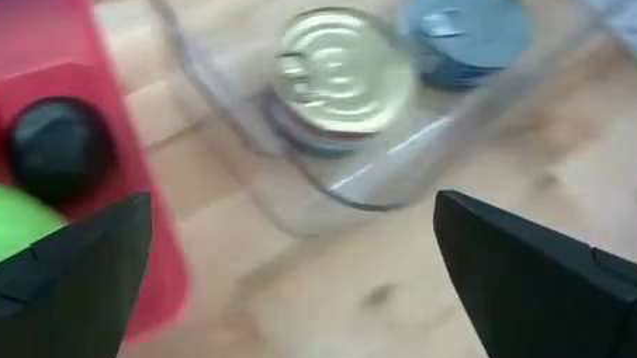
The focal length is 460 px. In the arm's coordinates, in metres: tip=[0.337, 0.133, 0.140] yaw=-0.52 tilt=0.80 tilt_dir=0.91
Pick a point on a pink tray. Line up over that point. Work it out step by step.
Pink tray: at (16, 27)
Spot straight below the gripper: (235, 282)
Error right in the image ≈ -0.132 m
Error up in the image ≈ 0.135 m
Image right, in the arm's axes = (cos(yaw), sin(yaw)) = (cos(-0.52), sin(-0.52)) = (0.868, -0.497)
Image up, in the arm's axes = (-sin(yaw), cos(yaw)) = (0.497, 0.868)
Move = error right × image right + error up × image up = -0.132 × (0.868, -0.497) + 0.135 × (0.497, 0.868) = (-0.047, 0.183) m
Target = tip + move = (0.337, 0.133) + (-0.047, 0.183) = (0.290, 0.316) m
Length of the move = √((-0.047)² + 0.183²) = 0.189 m
Lined up before moving (within 0.02 m)? 0.189 ≥ 0.02, so no
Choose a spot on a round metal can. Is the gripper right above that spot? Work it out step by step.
Round metal can: at (466, 18)
Spot straight below the gripper: (235, 282)
Error right in the image ≈ 0.151 m
Error up in the image ≈ 0.167 m
Image right, in the arm's axes = (cos(yaw), sin(yaw)) = (cos(-0.52), sin(-0.52)) = (0.868, -0.497)
Image up, in the arm's axes = (-sin(yaw), cos(yaw)) = (0.497, 0.868)
Move = error right × image right + error up × image up = 0.151 × (0.868, -0.497) + 0.167 × (0.497, 0.868) = (0.214, 0.070) m
Target = tip + move = (0.337, 0.133) + (0.214, 0.070) = (0.551, 0.203) m
Length of the move = √(0.214² + 0.070²) = 0.225 m
Lined up (within 0.02 m)? 0.225 ≥ 0.02, so no
